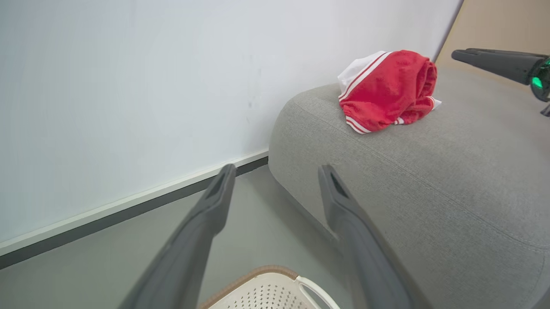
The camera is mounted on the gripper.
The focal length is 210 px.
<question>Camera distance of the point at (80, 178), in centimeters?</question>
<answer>42.2 cm</answer>
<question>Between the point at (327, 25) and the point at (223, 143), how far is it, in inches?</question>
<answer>18.6 in</answer>
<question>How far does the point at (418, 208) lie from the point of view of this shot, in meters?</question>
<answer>0.318 m</answer>
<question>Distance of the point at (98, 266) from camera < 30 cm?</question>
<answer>No</answer>
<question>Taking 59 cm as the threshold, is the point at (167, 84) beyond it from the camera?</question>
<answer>No</answer>
